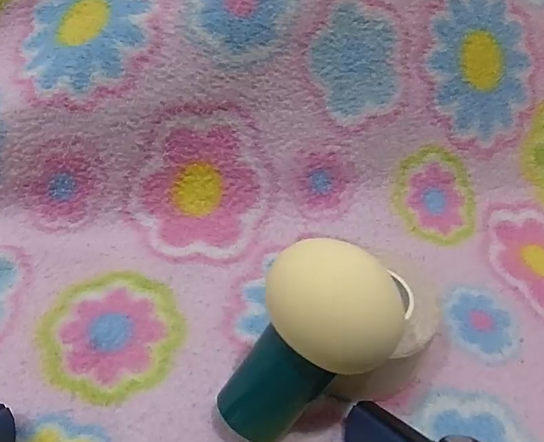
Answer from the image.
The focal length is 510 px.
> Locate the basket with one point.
This photo doesn't show any basket.
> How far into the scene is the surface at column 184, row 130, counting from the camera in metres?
0.214 meters
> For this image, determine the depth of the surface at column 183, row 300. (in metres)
0.180 meters
